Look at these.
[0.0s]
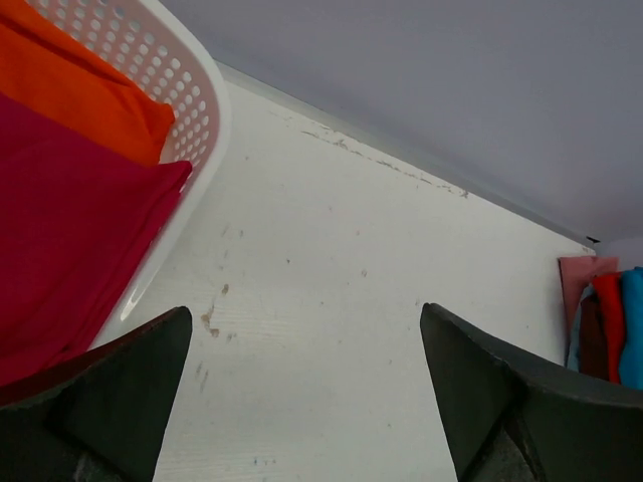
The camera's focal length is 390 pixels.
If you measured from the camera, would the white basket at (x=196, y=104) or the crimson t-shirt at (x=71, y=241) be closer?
crimson t-shirt
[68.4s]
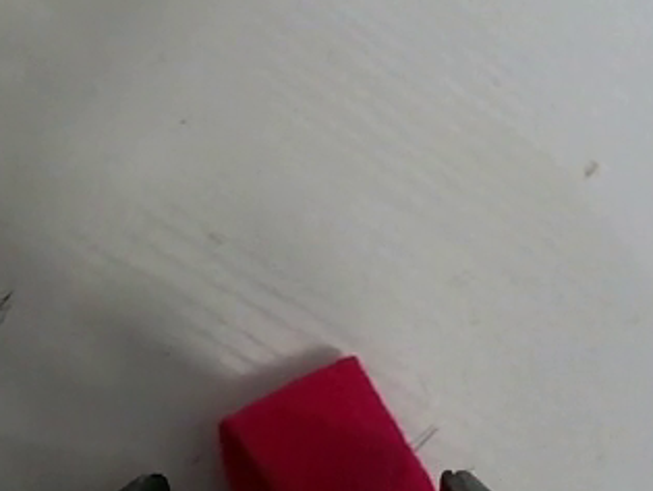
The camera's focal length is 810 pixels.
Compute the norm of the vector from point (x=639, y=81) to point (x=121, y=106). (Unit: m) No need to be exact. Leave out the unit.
0.12
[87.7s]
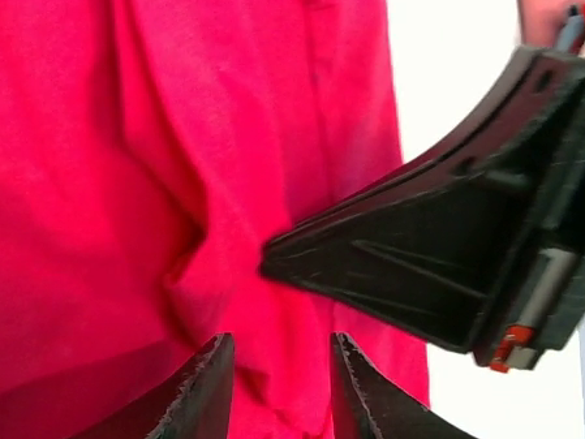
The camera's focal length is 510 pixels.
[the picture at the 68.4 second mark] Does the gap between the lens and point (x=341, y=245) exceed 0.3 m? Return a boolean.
false
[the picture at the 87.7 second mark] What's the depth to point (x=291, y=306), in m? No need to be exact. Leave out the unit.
0.20
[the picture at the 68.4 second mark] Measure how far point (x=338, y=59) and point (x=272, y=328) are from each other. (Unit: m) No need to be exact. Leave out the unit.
0.05
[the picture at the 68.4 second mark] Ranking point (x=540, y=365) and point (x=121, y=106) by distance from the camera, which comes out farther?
point (x=540, y=365)
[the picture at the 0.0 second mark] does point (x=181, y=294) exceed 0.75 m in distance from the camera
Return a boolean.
false
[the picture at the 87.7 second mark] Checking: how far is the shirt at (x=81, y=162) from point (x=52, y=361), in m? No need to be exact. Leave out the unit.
0.05
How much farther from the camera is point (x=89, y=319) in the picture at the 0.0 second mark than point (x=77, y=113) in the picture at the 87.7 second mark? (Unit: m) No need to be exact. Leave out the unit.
0.08
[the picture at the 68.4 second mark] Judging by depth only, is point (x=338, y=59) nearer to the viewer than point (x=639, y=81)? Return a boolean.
true
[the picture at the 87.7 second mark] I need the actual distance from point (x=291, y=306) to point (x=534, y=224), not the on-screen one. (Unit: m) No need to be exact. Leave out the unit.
0.09
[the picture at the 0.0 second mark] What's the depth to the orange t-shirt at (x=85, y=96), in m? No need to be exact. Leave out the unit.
0.27
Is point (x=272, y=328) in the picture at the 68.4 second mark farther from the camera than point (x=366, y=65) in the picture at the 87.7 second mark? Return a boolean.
false
